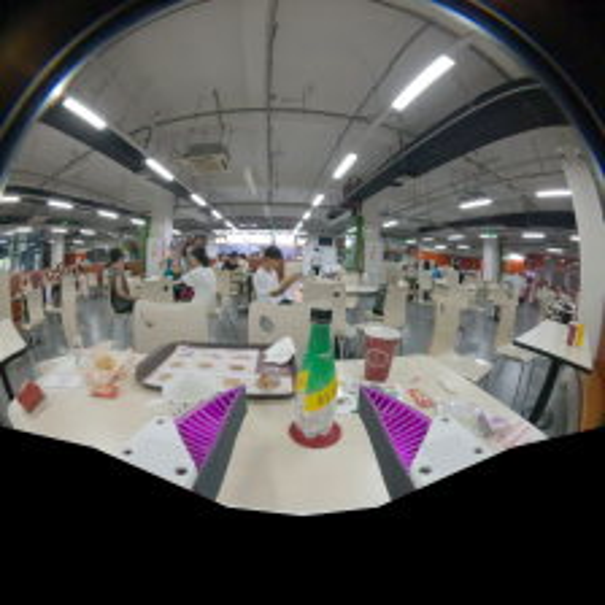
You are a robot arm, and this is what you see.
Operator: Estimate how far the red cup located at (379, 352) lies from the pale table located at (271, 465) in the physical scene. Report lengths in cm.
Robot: ~34.6 cm
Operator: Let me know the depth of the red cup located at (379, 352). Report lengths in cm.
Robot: Roughly 51.4 cm from the viewpoint.
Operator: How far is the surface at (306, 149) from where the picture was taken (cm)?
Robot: Somewhere near 437.5 cm.
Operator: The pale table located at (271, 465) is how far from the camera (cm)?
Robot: Estimated at 27.3 cm.
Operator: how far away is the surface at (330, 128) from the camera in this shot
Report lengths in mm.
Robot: The depth is 3444 mm.
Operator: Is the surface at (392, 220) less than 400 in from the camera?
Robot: Yes.
